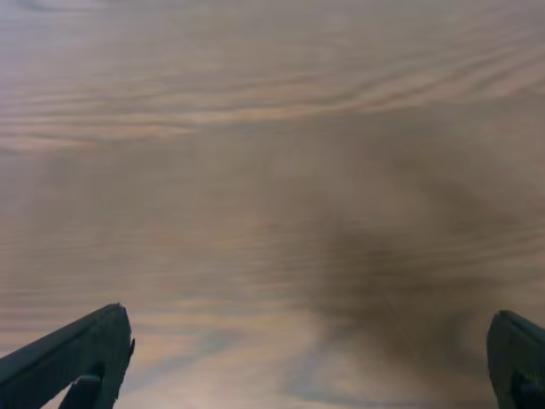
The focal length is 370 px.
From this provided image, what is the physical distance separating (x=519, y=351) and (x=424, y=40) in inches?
13.95

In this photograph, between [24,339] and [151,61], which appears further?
[151,61]

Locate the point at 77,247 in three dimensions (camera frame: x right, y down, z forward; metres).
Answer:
(-0.151, 0.033, 0.301)

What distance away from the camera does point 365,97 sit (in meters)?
0.331

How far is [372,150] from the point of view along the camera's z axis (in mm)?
301

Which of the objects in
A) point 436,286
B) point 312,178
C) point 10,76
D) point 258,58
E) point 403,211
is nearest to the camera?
point 436,286

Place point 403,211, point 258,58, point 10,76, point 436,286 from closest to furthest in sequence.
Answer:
1. point 436,286
2. point 403,211
3. point 258,58
4. point 10,76

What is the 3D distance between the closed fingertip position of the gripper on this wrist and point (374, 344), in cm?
15.7

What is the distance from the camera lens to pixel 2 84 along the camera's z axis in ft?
1.357

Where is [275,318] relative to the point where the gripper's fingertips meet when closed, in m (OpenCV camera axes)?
(-0.006, 0.042, 0.154)

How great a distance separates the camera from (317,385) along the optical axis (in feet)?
0.733

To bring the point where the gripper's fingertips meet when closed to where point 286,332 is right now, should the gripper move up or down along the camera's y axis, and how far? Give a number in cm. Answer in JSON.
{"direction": "down", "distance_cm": 5.0}

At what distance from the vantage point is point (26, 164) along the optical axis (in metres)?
0.353

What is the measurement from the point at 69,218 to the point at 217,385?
0.185m

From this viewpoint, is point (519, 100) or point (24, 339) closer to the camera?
point (24, 339)

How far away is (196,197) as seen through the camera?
307 millimetres

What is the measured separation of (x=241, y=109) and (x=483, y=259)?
9.39 inches

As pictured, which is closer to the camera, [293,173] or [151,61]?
[293,173]

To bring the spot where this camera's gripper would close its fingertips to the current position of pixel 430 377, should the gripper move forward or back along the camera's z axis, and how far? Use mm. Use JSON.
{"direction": "forward", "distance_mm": 121}

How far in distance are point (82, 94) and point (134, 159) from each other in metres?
0.113

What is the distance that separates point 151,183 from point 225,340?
5.82 inches

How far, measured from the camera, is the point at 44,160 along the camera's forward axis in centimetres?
35.2

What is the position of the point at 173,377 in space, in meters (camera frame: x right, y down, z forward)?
(-0.063, 0.111, 0.241)

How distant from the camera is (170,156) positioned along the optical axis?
13.06 inches

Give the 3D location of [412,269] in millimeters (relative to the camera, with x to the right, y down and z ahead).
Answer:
(98, 45, 249)

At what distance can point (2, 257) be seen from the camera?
30.8 cm

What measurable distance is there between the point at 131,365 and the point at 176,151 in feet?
0.569
